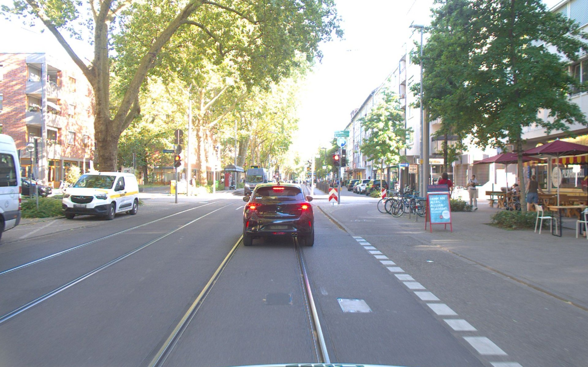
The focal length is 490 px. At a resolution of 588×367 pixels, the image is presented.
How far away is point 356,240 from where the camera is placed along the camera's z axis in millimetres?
12786

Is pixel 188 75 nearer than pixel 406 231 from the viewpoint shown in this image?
No

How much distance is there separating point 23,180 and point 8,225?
1278 millimetres

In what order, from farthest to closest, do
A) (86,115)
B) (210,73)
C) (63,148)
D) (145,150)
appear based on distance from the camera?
1. (145,150)
2. (86,115)
3. (63,148)
4. (210,73)

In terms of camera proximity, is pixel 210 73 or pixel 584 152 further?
pixel 210 73

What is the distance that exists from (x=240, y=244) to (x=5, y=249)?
17.5 feet

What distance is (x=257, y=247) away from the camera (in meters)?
11.3

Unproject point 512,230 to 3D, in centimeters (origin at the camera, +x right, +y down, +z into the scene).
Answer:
(633, 142, 1465)

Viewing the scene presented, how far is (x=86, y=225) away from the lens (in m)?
16.8

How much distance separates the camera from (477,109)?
17.0m

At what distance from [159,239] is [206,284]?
5.94 metres

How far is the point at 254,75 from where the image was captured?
29.7 metres

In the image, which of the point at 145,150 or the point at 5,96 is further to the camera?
the point at 145,150

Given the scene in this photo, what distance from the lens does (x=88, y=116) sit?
61.6 m

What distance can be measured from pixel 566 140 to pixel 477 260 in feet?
54.7

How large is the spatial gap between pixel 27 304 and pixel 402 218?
48.8ft

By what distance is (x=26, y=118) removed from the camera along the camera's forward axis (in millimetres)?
51068

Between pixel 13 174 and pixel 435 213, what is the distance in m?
11.7

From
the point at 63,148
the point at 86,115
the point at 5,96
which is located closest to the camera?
the point at 5,96

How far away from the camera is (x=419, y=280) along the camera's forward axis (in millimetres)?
7910

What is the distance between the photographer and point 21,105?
2007 inches

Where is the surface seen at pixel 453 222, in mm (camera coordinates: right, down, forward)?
(5365, 1397, 17168)

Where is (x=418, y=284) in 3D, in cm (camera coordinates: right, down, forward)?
(184, 151, 757)
